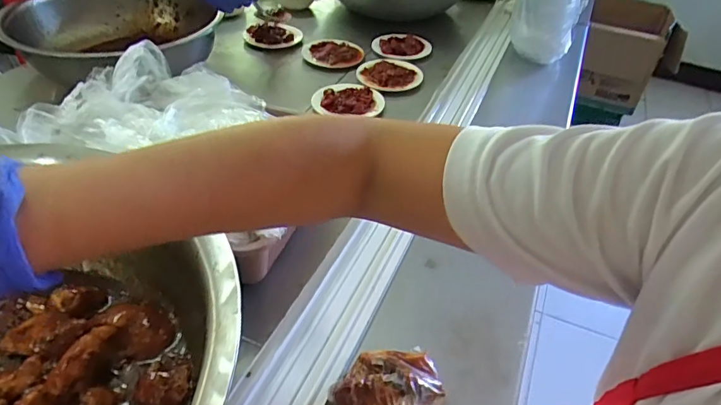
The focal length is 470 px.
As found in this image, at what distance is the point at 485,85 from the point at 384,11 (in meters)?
0.39

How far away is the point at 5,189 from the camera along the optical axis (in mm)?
190

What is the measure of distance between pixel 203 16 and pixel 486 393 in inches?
41.21

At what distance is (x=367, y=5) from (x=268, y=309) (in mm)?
933

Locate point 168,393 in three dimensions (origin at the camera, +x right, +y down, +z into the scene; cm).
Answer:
(-18.2, 18.1, 44.4)

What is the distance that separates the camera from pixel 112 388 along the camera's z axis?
1.526 ft

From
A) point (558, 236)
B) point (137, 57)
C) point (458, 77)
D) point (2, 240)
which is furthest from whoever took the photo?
point (458, 77)

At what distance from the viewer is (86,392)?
17.40 inches

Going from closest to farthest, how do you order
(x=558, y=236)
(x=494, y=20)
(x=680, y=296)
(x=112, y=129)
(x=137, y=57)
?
(x=680, y=296)
(x=558, y=236)
(x=112, y=129)
(x=137, y=57)
(x=494, y=20)

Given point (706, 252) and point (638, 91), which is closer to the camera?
point (706, 252)

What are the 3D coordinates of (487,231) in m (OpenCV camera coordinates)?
(0.072, 0.016, 0.266)

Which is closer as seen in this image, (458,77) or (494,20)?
(458,77)

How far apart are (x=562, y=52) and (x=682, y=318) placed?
42.28 inches

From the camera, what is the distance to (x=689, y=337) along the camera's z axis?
0.697ft

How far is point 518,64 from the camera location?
1.21m

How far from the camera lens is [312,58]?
112.4cm

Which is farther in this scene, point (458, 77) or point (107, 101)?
point (458, 77)

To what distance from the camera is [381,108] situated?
94.6cm

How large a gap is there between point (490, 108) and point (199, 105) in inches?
27.56

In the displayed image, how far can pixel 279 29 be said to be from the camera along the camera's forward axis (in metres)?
1.17

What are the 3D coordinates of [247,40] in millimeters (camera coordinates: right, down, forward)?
(-277, -398, 1154)

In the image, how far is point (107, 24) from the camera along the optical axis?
109.9 centimetres

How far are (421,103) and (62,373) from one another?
32.03 inches
